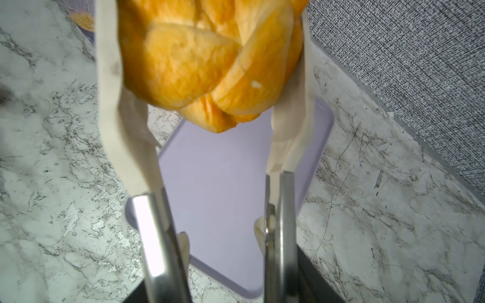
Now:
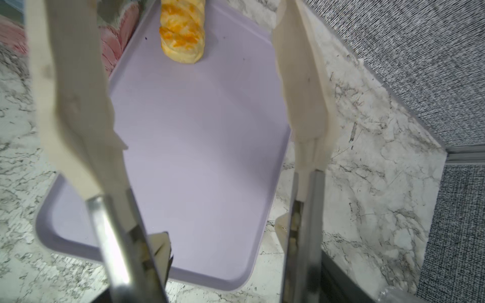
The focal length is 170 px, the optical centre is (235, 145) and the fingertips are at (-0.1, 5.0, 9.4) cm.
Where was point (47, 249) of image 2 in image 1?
[127, 225]
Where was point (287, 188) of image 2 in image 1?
[308, 219]
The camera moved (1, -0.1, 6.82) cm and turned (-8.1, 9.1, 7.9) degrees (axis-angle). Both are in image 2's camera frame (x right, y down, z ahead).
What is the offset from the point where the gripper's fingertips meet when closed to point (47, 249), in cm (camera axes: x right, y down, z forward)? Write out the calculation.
Same point in image 1: (127, 225)
Lens distortion: small
Without the rotation = (127, 225) rotated by (8.1, -9.1, -7.9) degrees = (105, 221)
Disparity in x = 105 - 47 = 58 px
Pixels from centre = 105 - 235 = -130 px
Depth = (focal length * move right - pixels from centre * move ahead) / disparity = (170 * 1 - (-130) * 6.82) / 58 = (170 - (-886.6)) / 58 = 1056.6 / 58 = 18.2 cm
Right of the camera ≈ -20.1 cm
Down from the camera ≈ 10.5 cm
Offset = (right, down, depth) - fingertips = (-20.1, 10.5, 18.2) - (-0.1, 5.0, 9.4) = (-20.0, 5.5, 8.8) cm
Between the fingers? no
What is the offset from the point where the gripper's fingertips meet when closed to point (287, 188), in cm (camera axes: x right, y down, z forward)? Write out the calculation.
Same point in image 1: (308, 219)
Lens distortion: small
Without the rotation = (308, 219) rotated by (8.1, -9.1, -7.9) degrees = (282, 181)
Disparity in y = 181 - 188 = -7 px, too small to triangulate
Depth ≈ 28.9 cm
Right of the camera ≈ 8.9 cm
Down from the camera ≈ 6.9 cm
Offset = (right, down, depth) - fingertips = (8.9, 6.9, 28.9) - (-0.1, 5.0, 9.4) = (9.0, 1.9, 19.5) cm
Between the fingers? no
